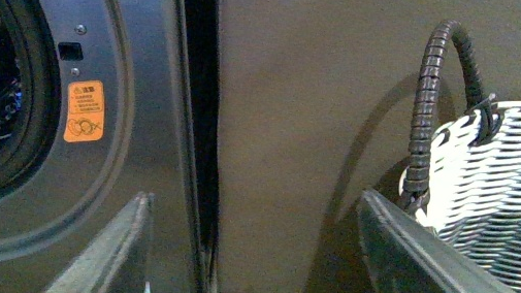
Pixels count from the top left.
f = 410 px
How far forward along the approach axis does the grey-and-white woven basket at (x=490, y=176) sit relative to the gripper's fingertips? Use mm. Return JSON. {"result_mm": 194}
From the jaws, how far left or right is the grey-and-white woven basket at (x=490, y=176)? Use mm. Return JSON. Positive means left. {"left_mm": -227}
